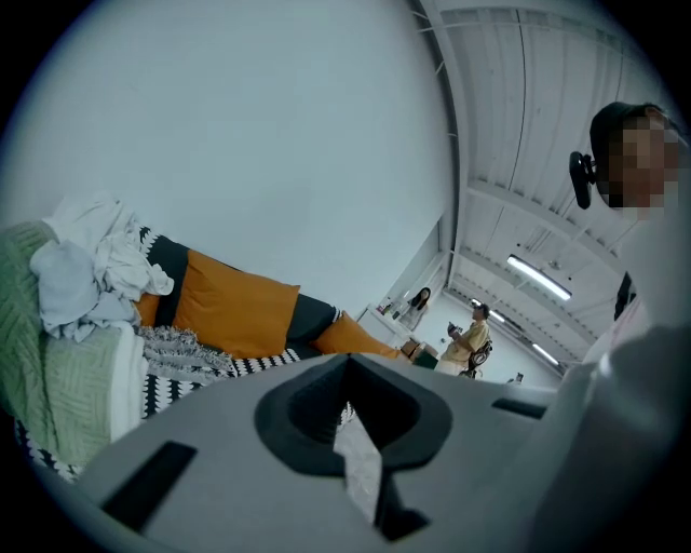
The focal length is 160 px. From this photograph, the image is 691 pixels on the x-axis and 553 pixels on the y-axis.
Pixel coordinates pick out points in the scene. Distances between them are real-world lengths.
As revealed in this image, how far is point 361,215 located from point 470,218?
2.010 metres

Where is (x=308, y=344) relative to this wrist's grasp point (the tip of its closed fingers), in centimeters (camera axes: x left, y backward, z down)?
(22.9, -82.2, 39.0)

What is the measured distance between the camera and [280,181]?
0.530 m

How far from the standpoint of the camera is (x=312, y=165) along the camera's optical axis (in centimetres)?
57.0

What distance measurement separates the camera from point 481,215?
167.8 cm

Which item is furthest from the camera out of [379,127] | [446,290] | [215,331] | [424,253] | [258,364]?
[446,290]

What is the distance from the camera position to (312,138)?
0.506 metres

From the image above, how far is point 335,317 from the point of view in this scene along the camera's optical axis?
1094 mm

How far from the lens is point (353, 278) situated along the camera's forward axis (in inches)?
45.13

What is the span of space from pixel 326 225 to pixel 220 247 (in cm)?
47.4

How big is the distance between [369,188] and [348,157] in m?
0.225

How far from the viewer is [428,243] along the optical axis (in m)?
2.157

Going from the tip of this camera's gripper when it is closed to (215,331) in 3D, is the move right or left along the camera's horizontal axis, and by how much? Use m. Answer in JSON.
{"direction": "left", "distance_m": 0.409}

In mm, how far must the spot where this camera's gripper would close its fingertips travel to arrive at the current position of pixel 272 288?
576

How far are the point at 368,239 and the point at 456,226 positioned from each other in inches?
78.02

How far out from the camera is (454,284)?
3661 mm

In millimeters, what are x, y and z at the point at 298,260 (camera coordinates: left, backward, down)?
(223, -768, -56)

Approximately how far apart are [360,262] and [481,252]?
2.496 metres

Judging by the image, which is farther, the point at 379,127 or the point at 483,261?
the point at 483,261

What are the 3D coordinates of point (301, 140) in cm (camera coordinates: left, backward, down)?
(15.7, -48.9, -48.8)

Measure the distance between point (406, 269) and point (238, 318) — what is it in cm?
199.9

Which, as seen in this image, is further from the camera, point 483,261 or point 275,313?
point 483,261

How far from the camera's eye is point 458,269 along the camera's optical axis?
325.1cm

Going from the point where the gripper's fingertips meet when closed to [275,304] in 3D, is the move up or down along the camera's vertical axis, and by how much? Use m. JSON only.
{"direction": "down", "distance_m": 0.073}

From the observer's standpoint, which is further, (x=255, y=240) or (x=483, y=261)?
(x=483, y=261)

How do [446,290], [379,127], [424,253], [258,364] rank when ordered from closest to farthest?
[258,364] < [379,127] < [424,253] < [446,290]

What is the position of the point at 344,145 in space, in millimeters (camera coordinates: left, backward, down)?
(-4, -598, -557)
